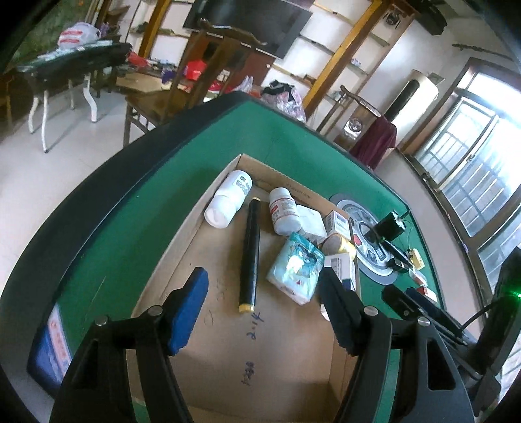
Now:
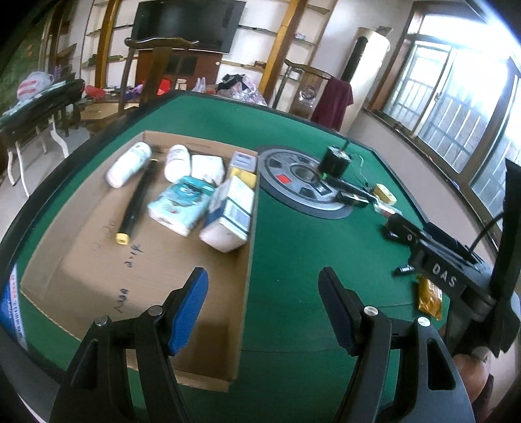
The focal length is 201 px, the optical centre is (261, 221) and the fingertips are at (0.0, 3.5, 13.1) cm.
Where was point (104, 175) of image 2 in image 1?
[203, 210]
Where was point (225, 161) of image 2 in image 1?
[323, 218]
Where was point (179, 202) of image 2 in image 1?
[302, 271]
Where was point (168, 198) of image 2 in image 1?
[292, 265]
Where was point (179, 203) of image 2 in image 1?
[302, 272]
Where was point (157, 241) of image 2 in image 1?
[274, 308]
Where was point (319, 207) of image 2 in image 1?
[379, 273]
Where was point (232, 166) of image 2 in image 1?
[337, 231]
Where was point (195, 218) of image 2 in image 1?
[313, 290]
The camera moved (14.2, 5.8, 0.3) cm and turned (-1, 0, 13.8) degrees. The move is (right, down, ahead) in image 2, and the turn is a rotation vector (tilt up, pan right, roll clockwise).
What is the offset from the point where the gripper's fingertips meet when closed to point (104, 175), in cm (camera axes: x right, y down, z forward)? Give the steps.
Match in image 1: (203, 210)
Lens distortion: too large to triangulate
Depth ≈ 19.3 cm
Right of the camera ≈ -20.1 cm
Down from the camera ≈ -5.8 cm
Offset = (right, down, depth) − fingertips = (-20.1, -5.8, 19.3) − (0.0, 3.5, 13.1) = (-20.1, -9.3, 6.2) cm
If I closed now, would that point be between the fingertips? no
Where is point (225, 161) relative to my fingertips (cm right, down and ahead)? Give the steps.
Match in image 1: (323, 218)
Lens distortion: small
Corrected for the turn = (323, 218) rotated by (1, 0, -13.8) degrees = (320, 200)
Shift in x = 320 − 225 = 95 px
Pixels from centre = 320 − 261 = 59 px
Depth = (focal length × move right − pixels from centre × move ahead) ÷ shift = (201 × 14.2 − 59 × 0.3) ÷ 95 = (2854.2 − 17.7) ÷ 95 = 2836.5 ÷ 95 = 29.9 cm
Right of the camera ≈ -5.5 cm
Down from the camera ≈ -9.3 cm
Offset = (right, down, depth) − fingertips = (-5.5, -9.3, 29.9) − (0.0, 3.5, 13.1) = (-5.5, -12.8, 16.8) cm
If I closed now, would that point be between the fingertips? no
